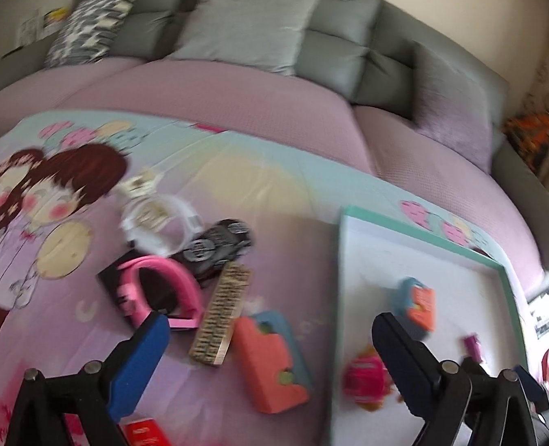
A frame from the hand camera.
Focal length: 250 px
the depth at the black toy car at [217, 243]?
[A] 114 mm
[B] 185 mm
B

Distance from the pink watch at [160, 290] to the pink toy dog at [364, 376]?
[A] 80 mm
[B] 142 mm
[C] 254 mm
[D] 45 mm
B

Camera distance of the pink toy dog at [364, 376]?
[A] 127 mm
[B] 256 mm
A

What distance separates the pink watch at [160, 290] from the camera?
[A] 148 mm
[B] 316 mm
A

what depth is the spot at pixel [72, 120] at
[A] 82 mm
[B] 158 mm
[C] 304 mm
C

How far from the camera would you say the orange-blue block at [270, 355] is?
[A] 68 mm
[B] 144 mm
B

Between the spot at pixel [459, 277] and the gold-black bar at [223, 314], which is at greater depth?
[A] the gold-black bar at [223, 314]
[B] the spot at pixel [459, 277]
B

